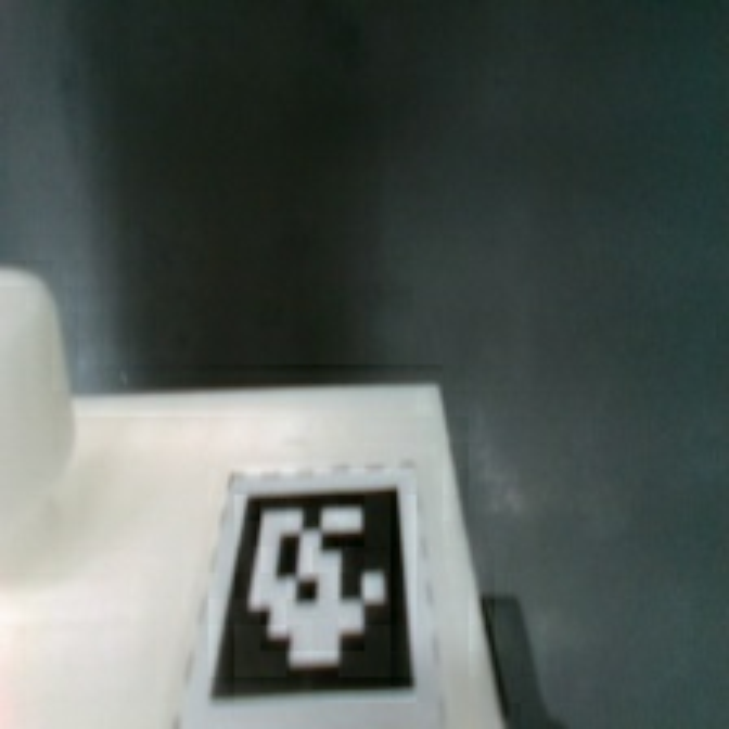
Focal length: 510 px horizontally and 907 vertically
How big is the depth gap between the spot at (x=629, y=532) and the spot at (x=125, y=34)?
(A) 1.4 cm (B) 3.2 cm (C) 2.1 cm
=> B
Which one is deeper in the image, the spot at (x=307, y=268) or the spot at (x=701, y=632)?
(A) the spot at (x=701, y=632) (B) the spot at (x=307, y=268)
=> A
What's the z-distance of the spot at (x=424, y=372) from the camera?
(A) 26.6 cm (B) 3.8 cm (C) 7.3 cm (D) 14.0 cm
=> D
